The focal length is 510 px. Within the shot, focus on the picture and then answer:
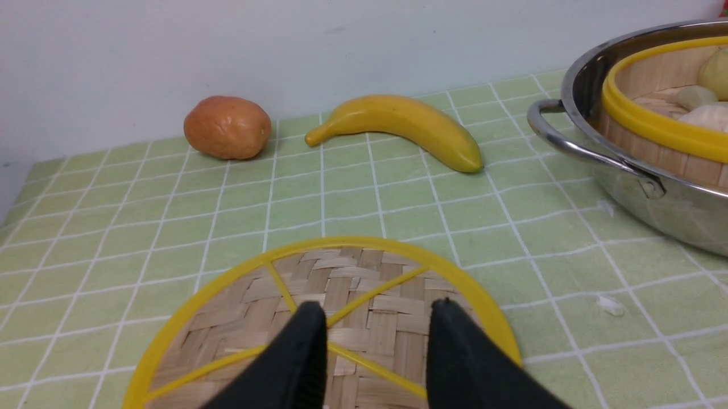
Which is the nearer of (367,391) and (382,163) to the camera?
(367,391)

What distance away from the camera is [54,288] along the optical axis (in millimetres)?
391

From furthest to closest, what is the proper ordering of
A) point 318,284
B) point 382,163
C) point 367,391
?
1. point 382,163
2. point 318,284
3. point 367,391

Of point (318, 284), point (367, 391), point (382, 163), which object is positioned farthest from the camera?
point (382, 163)

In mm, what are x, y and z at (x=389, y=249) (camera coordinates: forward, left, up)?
(348, -16, -26)

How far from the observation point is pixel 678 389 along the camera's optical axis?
25.6 centimetres

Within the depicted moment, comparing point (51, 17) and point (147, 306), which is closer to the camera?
point (147, 306)

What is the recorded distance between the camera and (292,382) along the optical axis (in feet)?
0.265

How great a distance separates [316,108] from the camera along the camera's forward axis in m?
0.560

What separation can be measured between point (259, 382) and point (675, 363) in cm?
26.3

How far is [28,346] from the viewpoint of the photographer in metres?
0.345

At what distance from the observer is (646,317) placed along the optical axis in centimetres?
29.3

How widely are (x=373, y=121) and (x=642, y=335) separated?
0.990 ft

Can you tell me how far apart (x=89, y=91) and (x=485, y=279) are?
43.7 centimetres

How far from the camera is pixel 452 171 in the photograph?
0.437m

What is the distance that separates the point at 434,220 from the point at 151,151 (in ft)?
1.088

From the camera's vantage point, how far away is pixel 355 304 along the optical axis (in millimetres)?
301

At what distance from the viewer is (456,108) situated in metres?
0.522

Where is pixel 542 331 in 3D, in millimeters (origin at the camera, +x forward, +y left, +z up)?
(295, -101, -69)

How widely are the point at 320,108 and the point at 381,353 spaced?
350 mm

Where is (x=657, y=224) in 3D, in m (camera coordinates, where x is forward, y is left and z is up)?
(0.327, -0.184, -0.009)

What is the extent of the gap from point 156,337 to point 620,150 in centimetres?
30.0
